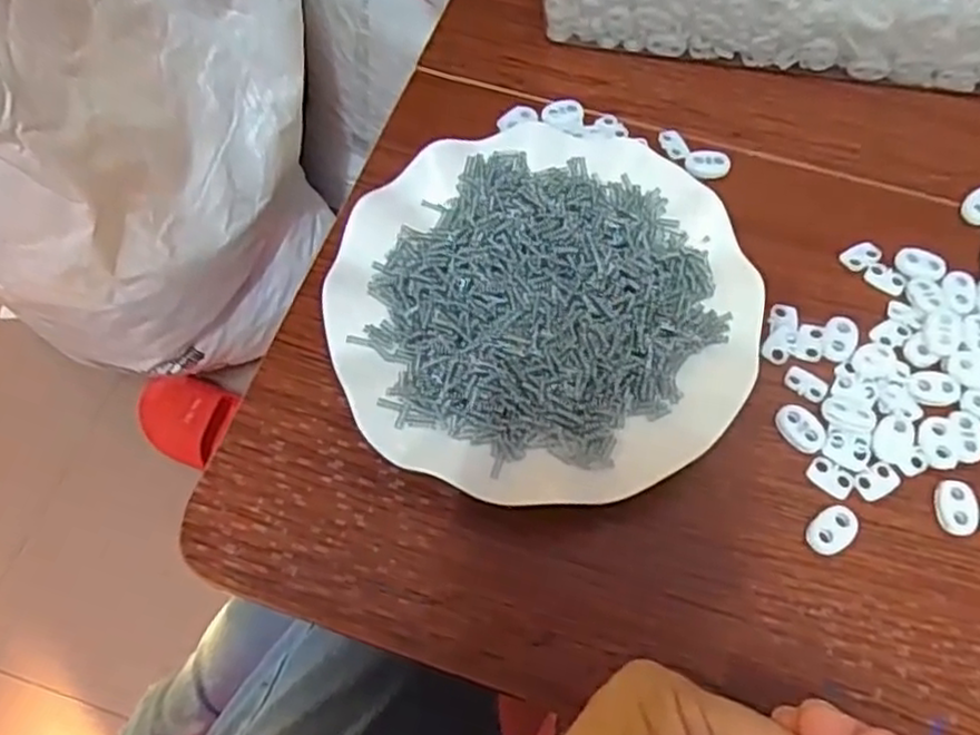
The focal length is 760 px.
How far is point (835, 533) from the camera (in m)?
0.31
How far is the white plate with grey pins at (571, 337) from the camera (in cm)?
34.4
